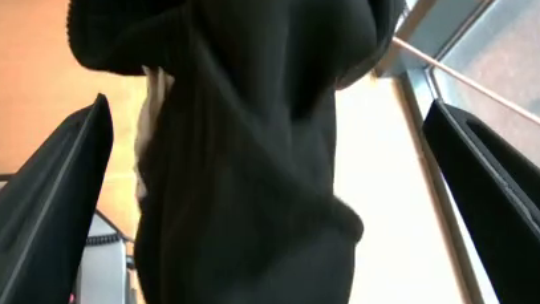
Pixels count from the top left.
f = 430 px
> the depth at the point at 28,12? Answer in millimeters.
Approximately 1392 mm.
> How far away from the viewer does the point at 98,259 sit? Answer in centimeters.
Approximately 92.0 cm.
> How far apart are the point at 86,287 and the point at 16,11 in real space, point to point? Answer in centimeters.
Approximately 103.7 cm.
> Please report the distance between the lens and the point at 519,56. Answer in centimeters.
Approximately 124.3 cm.
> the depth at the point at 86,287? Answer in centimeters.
Approximately 88.8 cm.
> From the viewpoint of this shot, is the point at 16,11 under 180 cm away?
Yes.
